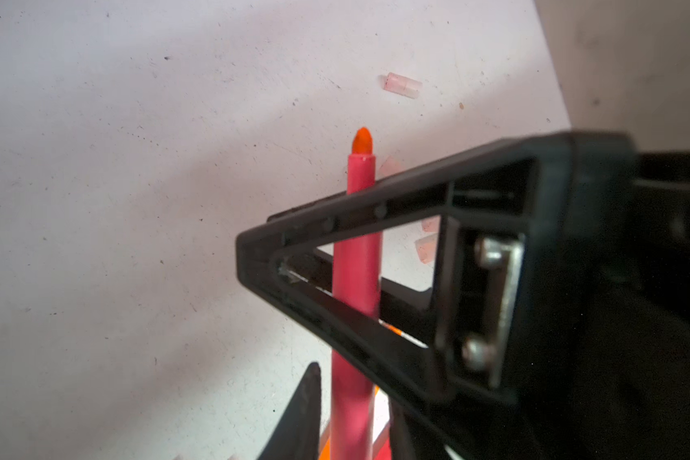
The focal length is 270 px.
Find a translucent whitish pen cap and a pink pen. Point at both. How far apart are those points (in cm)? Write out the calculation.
Translucent whitish pen cap: pixel (398, 84), depth ≈ 28.2 cm
Pink pen: pixel (358, 387), depth ≈ 8.5 cm
Offset in the image plane ≈ 18.8 cm
Depth offset = 28.2 - 8.5 = 19.7 cm
Straight-line distance = √(offset in the image plane² + depth offset²) = √(18.8² + 19.7²) = 27.2 cm
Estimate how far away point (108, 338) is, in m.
0.167
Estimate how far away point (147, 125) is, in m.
0.210
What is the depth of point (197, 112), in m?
0.224
